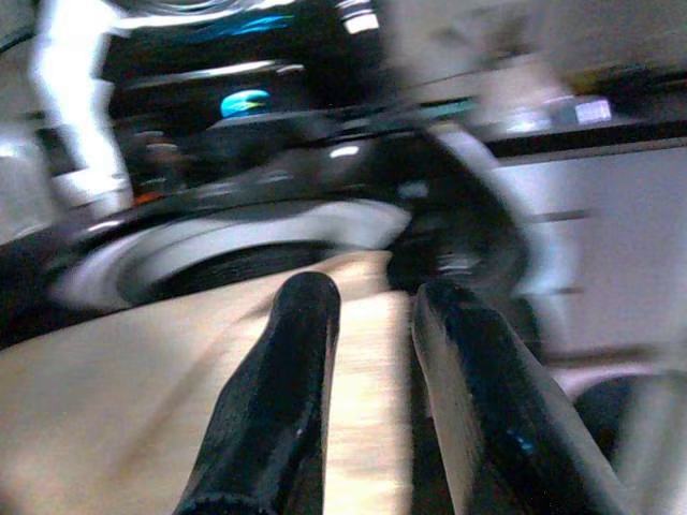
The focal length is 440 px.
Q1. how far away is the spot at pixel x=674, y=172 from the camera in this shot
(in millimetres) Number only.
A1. 829

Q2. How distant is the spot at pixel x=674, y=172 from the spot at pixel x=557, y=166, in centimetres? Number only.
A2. 21.1

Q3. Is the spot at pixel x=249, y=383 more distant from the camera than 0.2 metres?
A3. No

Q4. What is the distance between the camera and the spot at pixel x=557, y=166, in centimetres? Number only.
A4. 86.8

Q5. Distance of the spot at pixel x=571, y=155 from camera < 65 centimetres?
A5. No

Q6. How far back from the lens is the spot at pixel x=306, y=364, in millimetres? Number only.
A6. 65

